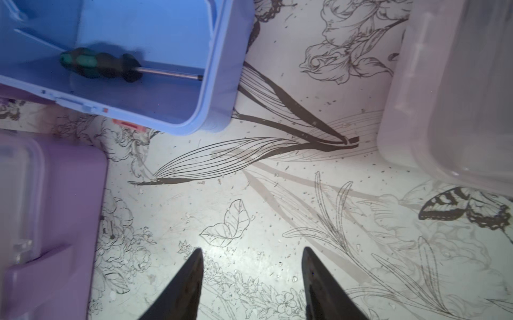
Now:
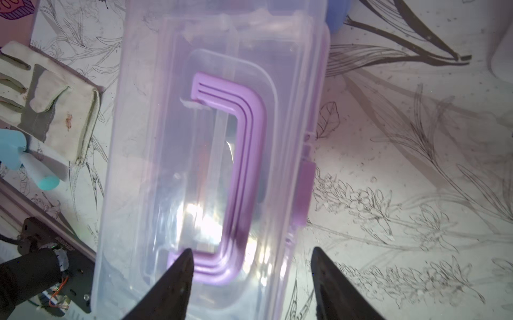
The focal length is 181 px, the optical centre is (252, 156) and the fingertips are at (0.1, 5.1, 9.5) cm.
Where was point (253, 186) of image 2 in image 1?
out of view
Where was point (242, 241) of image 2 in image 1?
out of view
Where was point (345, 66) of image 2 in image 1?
[243, 161]
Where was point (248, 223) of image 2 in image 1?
out of view
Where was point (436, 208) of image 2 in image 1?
[363, 305]
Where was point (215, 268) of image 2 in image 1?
out of view
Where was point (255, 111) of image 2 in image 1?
out of view
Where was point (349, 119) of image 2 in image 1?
[257, 215]
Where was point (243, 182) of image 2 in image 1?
out of view
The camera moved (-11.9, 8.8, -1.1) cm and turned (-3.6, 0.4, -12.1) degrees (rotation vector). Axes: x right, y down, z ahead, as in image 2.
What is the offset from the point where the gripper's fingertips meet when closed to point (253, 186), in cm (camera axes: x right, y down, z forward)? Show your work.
Same point in image 1: out of view, so can't triangulate
Depth ≈ 11.3 cm
Right of the camera ≈ 0.1 cm
Down from the camera ≈ 1.7 cm
Offset = (right, down, depth) - fingertips = (0.1, 1.7, 11.3) - (0.1, 5.1, 9.5) = (0.0, -3.4, 1.8) cm
Between the fingers? no
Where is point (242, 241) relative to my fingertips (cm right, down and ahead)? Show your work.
Same point in image 1: out of view, so can't triangulate
Depth ≈ 11.5 cm
Right of the camera ≈ -0.6 cm
Down from the camera ≈ 5.1 cm
Offset = (right, down, depth) - fingertips = (-0.6, 5.1, 11.5) - (0.1, 5.1, 9.5) = (-0.7, 0.0, 2.0) cm
Between the fingers? no
